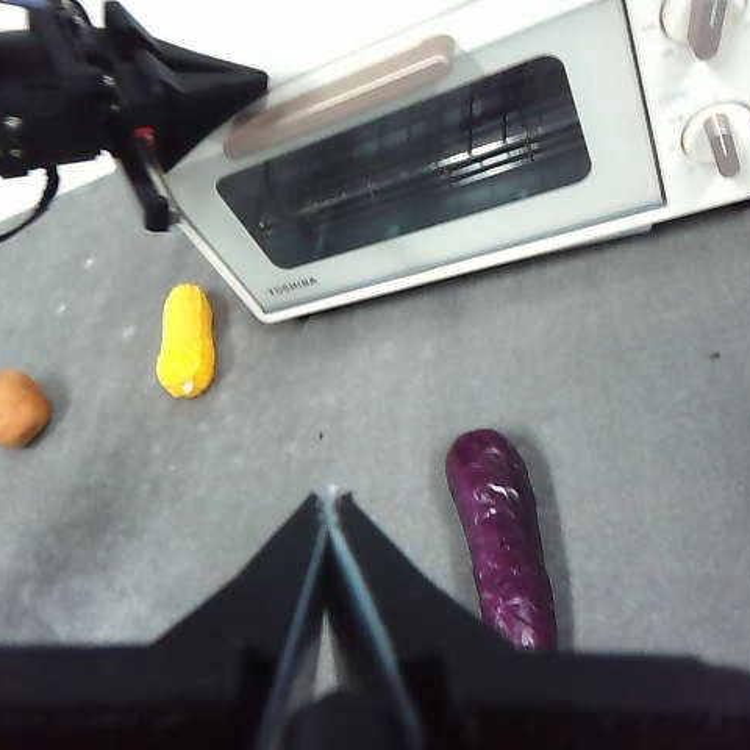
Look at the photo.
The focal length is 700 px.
**Question:** How far do the fingertips need to slide left or right to match up with the dark purple oblong vegetable near x=502, y=535 (millimeters)? Reply in plain English.
**Answer:** Estimate: 81 millimeters right.

**Question:** how much further does the gripper need to advance to be level with the dark purple oblong vegetable near x=502, y=535
Report lengths in millimeters. Reply in plain English.
**Answer:** About 186 millimeters, forward only.

